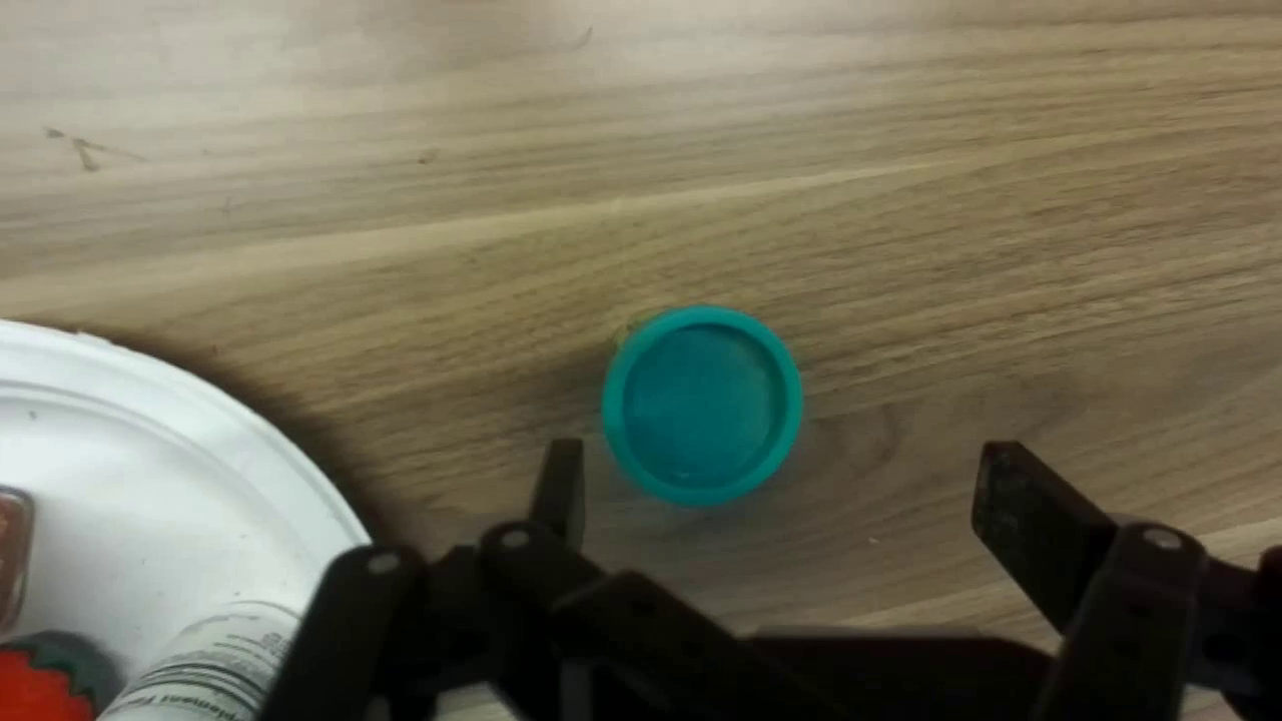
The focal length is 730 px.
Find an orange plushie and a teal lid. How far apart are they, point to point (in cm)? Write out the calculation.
Orange plushie: pixel (39, 690), depth ≈ 19.6 cm
Teal lid: pixel (702, 406), depth ≈ 18.7 cm
Offset across the image ≈ 19.2 cm
Depth offset = 19.6 - 18.7 = 0.9 cm
Straight-line distance = sqrt(offset across the image^2 + depth offset^2) = sqrt(19.2^2 + 0.9^2) = 19.2 cm
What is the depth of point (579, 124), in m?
0.215
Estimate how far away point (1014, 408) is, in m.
0.256
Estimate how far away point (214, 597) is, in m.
0.226
